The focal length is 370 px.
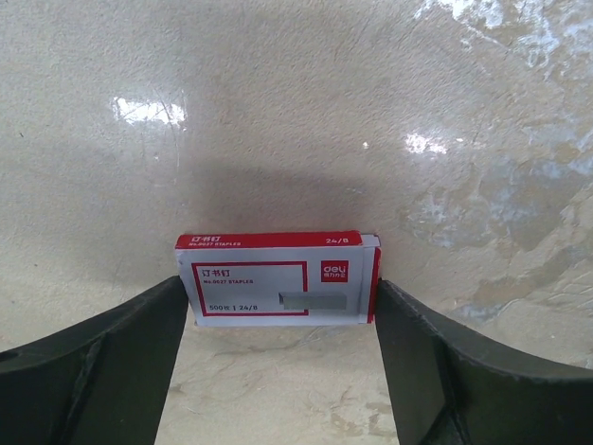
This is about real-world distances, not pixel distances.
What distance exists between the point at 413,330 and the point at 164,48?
0.108 m

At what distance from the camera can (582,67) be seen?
0.108 m

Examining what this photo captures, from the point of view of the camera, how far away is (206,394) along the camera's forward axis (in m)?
0.193

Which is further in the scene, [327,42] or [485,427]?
[327,42]

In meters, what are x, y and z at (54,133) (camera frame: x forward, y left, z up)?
(0.124, 0.081, 0.030)

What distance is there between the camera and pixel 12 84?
11.6 centimetres

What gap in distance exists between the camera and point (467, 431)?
0.068 m

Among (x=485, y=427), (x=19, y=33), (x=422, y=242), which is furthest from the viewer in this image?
(x=422, y=242)

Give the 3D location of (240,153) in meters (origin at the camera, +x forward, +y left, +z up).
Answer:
(0.126, 0.019, 0.023)

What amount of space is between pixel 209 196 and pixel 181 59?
0.046 m

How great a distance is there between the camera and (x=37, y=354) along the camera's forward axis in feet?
0.239

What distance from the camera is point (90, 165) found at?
129mm

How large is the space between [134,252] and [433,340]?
0.116 m

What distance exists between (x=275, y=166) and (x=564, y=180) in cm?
10.1

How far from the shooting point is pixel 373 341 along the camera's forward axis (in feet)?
0.556

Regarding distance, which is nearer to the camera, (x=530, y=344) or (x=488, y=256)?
(x=488, y=256)

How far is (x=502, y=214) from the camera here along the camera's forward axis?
0.134m

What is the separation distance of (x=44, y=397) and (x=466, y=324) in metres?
0.155

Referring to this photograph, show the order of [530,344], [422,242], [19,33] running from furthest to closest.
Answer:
[530,344]
[422,242]
[19,33]

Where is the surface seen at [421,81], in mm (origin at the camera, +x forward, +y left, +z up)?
(112, -38, 43)

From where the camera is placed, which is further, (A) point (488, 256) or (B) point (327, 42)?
(A) point (488, 256)

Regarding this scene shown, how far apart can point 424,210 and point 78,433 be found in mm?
119

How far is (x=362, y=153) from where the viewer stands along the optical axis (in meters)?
0.124
